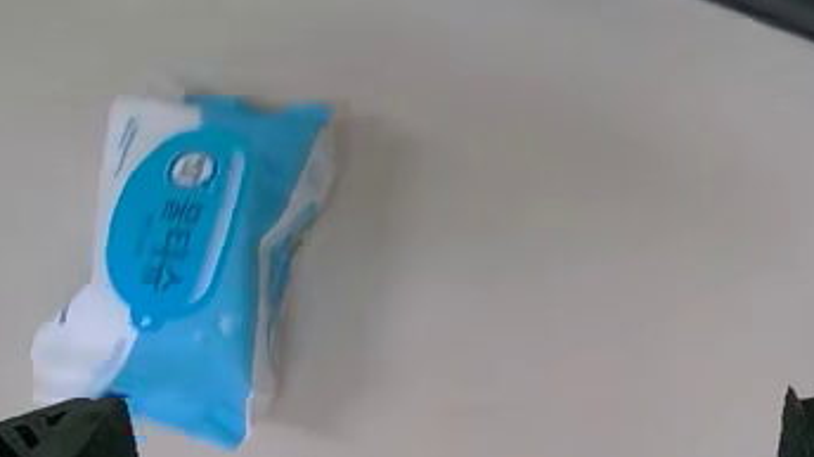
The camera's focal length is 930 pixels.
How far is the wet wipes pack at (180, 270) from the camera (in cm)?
36.3
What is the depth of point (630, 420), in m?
0.403
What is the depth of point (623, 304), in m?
0.416
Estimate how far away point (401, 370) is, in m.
0.396
